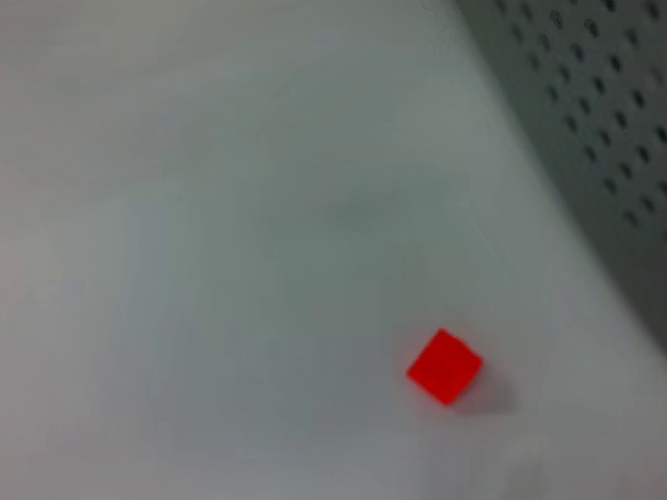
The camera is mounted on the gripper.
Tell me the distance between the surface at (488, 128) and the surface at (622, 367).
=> about 0.09 meters
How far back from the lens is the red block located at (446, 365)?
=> about 0.22 meters
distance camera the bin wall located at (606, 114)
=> about 0.19 meters
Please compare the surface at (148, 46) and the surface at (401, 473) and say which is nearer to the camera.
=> the surface at (401, 473)
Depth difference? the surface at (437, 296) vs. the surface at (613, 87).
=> about 0.05 meters
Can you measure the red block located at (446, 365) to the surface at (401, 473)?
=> about 0.04 meters
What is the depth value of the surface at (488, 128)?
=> about 0.25 meters
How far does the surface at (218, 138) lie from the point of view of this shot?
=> about 0.25 meters
